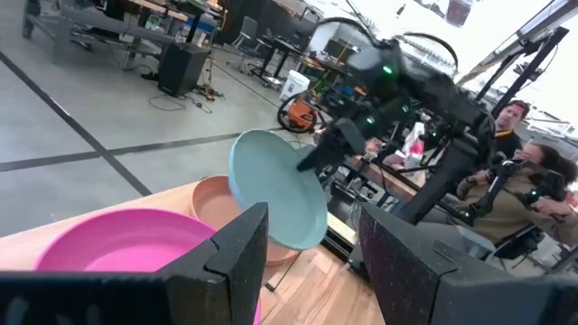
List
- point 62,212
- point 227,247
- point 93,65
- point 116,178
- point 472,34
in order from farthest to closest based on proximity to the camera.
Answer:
point 472,34 → point 93,65 → point 116,178 → point 62,212 → point 227,247

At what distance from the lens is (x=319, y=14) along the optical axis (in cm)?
511.5

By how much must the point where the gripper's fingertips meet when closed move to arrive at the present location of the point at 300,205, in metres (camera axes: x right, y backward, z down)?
(0.005, -0.365, 0.046)

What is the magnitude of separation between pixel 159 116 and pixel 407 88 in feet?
9.318

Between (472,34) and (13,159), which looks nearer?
(13,159)

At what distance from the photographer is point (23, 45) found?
2.713m

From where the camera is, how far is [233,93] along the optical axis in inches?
183.67

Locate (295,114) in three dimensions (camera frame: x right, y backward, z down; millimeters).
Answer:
(77, -4550, -788)

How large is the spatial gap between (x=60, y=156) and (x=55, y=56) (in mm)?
1676

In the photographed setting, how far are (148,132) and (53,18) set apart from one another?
1577mm

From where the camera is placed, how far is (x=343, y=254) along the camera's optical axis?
764 millimetres

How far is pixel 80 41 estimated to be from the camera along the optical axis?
9.531ft

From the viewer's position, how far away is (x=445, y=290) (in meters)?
0.056

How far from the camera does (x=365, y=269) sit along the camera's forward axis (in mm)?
739

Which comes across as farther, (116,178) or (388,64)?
(116,178)

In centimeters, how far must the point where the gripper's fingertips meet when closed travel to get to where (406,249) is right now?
4.4

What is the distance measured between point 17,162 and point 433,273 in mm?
2176

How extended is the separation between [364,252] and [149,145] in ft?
8.385

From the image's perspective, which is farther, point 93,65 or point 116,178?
point 93,65

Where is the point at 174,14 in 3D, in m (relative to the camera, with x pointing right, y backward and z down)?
(-1.354, -3.383, -1.752)

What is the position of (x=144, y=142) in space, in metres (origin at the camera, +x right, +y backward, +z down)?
(-1.190, -2.360, -0.184)

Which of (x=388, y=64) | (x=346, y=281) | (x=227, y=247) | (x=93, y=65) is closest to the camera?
(x=227, y=247)

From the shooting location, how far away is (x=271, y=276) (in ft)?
1.890

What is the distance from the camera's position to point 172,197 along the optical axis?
42.0 centimetres

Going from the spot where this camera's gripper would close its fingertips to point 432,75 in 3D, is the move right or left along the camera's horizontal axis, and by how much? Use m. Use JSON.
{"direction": "right", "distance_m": 0.214}

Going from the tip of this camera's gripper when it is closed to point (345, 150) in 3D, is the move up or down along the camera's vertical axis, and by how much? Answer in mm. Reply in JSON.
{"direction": "up", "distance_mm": 42}

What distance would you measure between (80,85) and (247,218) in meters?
3.245
